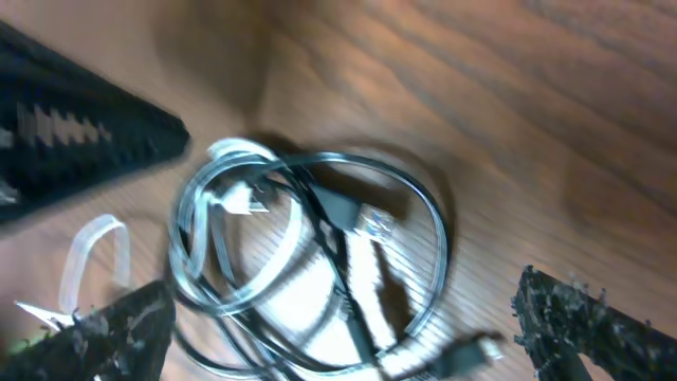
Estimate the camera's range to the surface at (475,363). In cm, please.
13.4

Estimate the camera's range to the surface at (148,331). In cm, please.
8.4

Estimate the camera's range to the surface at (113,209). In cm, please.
23.7

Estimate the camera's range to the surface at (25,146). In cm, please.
11.1

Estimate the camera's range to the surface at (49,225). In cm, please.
27.6

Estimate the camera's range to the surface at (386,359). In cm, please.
15.5

